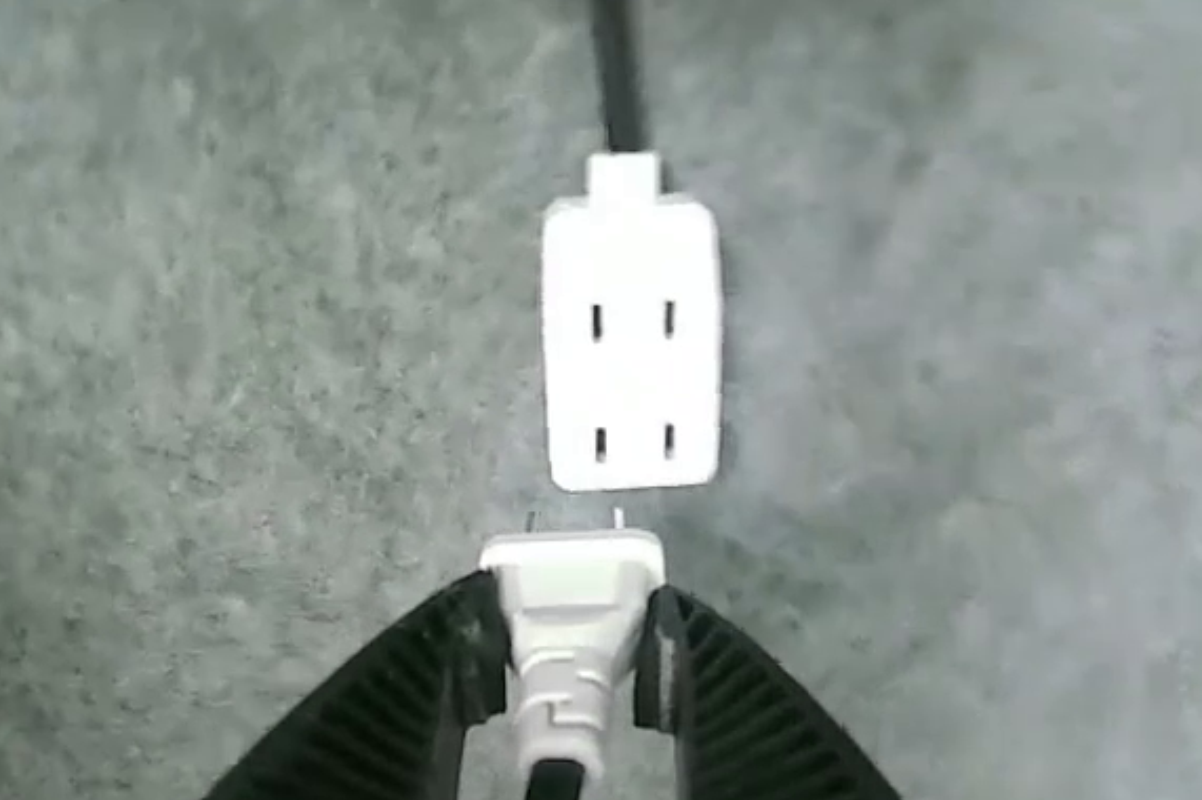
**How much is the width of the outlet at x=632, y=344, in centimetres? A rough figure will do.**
3 cm

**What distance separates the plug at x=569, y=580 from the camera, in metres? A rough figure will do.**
0.13 m

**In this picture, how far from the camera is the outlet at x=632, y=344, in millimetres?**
151 mm

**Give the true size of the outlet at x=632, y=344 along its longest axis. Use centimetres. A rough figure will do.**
5 cm

